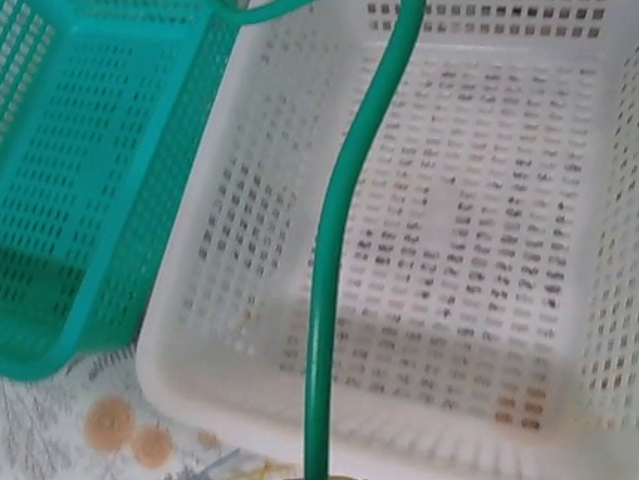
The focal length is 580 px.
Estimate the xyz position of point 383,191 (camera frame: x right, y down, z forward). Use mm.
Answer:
(46, -34, 424)

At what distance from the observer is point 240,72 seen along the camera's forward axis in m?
0.36

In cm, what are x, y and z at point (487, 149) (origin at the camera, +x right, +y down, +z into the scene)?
(11.8, -6.2, 41.6)

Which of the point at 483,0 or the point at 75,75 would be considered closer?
the point at 483,0

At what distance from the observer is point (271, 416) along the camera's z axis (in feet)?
0.95

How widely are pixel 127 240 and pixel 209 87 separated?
123mm

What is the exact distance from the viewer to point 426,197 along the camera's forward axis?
1.358 feet

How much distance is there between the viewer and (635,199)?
32.6 cm

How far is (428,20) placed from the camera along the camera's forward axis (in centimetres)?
44.2

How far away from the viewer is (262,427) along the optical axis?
278 millimetres

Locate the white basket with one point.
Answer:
(480, 227)

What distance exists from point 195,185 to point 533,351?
22.7cm

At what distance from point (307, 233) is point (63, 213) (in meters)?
0.22

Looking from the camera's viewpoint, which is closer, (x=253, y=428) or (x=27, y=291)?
(x=253, y=428)

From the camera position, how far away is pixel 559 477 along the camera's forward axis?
0.27 meters

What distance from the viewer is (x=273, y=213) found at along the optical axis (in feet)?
1.31

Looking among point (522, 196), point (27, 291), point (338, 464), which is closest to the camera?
point (338, 464)

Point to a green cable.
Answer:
(331, 227)

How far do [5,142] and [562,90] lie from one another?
1.531 ft
